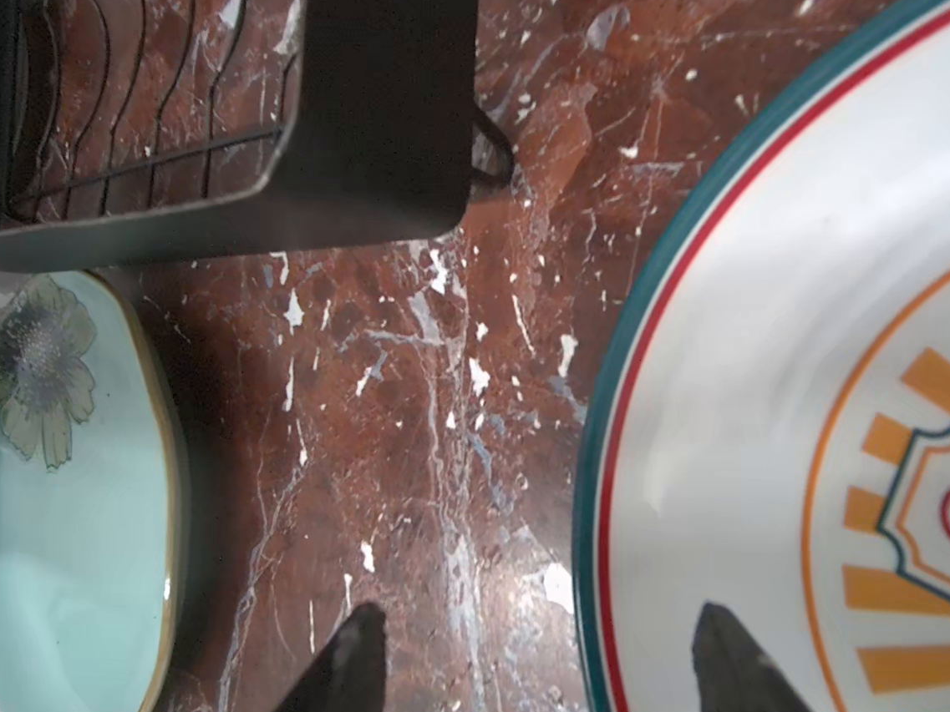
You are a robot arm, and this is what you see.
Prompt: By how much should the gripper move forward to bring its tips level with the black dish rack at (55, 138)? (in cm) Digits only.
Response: 25.0

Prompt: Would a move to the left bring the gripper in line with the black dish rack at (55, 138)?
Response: yes

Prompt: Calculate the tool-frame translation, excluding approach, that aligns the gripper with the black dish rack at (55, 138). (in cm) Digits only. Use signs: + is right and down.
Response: -26.6, -2.7

